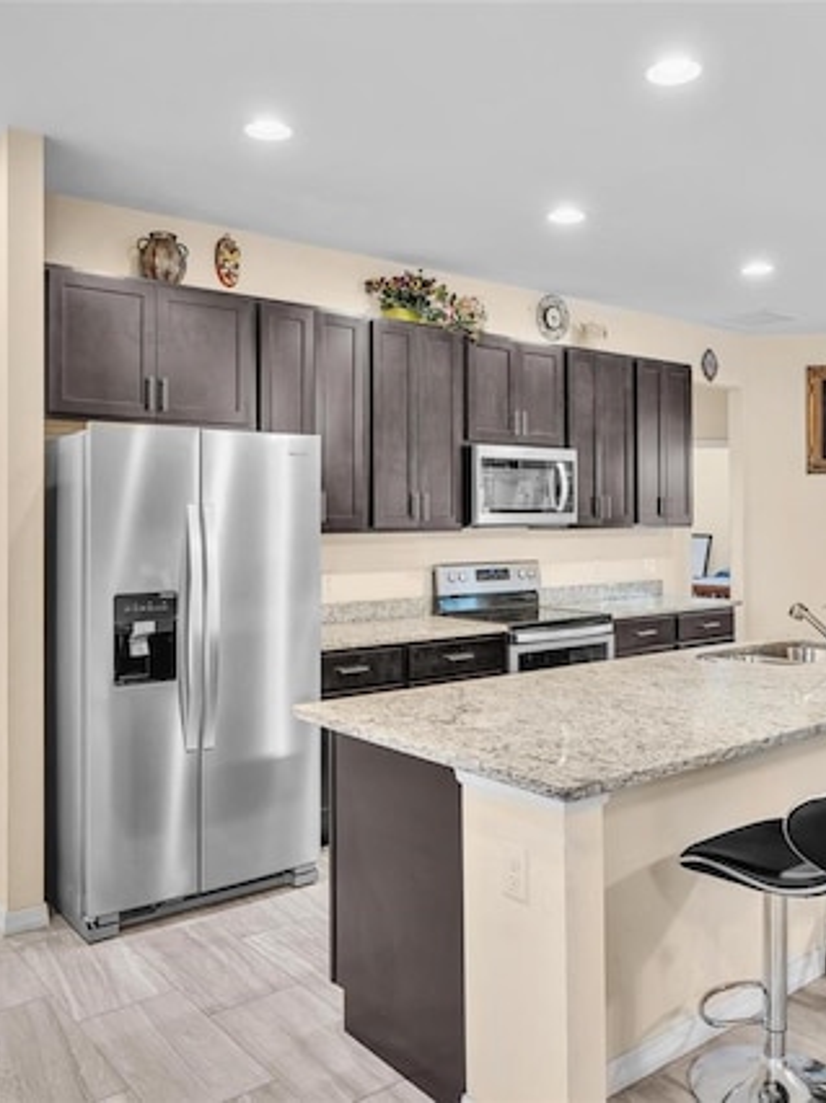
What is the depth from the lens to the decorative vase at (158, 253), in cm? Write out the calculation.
Opposite edges: (162, 229), (162, 282)
True size across the line of sight ≈ 21.9 cm
Apparent size = 282 − 229 = 53 px
Focal length ≈ 970 px
Depth = focal length × true size / apparent size = 970 × 21.9 / 53 = 400.8 cm
